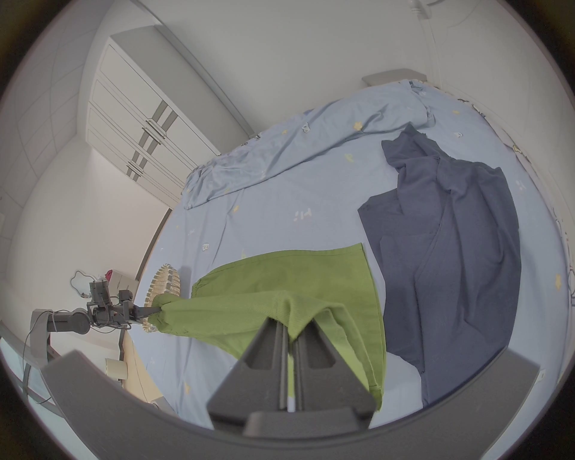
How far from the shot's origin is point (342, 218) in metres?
0.333

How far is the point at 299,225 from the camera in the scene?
38.5 cm

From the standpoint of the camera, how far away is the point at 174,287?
45.6 cm

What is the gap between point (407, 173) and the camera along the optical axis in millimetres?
270

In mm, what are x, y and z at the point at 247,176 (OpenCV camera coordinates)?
(-170, -234, 639)

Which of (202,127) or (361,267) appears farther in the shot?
(202,127)

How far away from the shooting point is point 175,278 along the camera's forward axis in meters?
0.479

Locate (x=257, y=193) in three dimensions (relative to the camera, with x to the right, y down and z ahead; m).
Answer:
(-0.110, -0.140, 0.568)

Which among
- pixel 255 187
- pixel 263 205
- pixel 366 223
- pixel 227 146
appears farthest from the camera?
pixel 227 146

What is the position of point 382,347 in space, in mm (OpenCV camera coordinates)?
(141, 171, 170)

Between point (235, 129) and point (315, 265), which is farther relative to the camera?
point (235, 129)

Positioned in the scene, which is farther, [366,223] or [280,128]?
[280,128]

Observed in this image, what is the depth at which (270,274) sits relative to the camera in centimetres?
33.9

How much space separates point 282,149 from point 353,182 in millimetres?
323

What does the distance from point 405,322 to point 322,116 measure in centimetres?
66.7

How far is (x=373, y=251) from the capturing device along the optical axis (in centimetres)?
26.2

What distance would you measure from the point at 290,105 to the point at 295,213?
1326 millimetres

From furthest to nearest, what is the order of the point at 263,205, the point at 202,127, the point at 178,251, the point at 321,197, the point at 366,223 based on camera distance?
the point at 202,127 > the point at 178,251 > the point at 263,205 > the point at 321,197 > the point at 366,223

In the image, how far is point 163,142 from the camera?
105.1 cm

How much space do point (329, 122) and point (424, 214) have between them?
1.456ft

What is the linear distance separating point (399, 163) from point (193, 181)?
118.7 centimetres

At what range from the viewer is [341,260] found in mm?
283

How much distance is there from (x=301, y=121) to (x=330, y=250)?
558 millimetres
